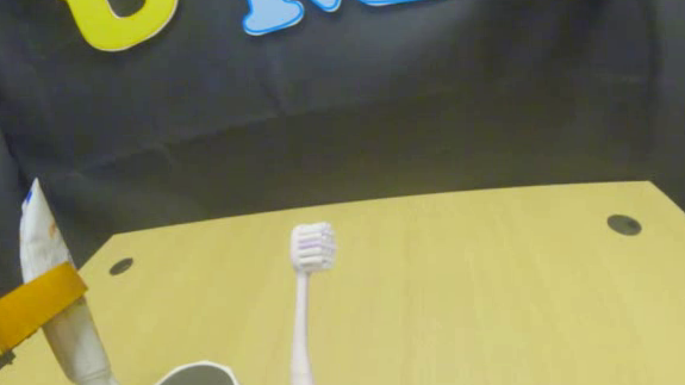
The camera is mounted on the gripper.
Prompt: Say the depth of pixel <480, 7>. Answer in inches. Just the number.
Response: 19.9

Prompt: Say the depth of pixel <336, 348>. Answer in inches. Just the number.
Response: 13.2

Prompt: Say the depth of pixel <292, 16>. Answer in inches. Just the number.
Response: 23.5

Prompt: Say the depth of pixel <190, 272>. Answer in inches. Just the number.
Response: 21.7

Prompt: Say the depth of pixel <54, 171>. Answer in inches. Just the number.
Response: 34.5

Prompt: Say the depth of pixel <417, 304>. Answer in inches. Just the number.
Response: 15.0

